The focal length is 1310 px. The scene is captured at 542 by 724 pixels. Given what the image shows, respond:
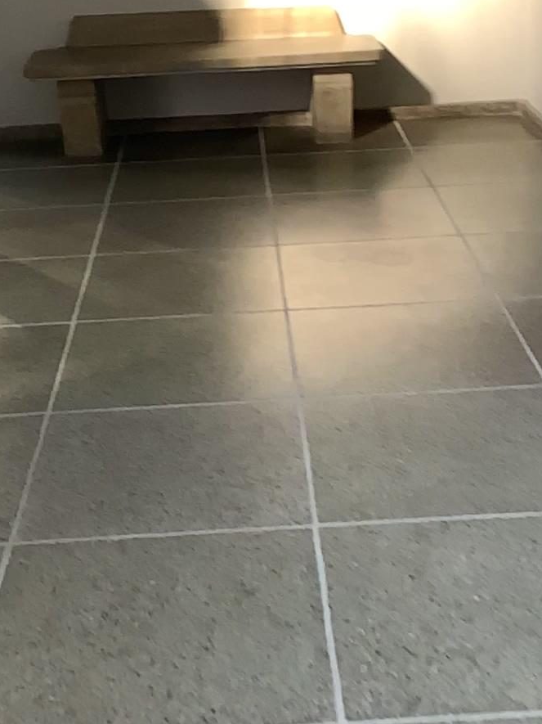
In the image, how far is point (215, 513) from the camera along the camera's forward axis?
9.94 feet

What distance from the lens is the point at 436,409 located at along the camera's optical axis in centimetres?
349

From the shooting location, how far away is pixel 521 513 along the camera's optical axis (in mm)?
2977

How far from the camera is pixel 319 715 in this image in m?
2.36

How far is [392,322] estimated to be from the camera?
13.3 ft

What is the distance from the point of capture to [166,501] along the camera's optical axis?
309cm

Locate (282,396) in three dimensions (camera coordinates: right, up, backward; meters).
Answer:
(0.03, -0.09, -3.61)

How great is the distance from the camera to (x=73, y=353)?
3953 mm

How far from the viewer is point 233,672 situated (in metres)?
2.48

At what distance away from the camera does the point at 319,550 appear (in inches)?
113

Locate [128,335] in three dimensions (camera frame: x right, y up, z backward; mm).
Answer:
(-441, 83, -4062)
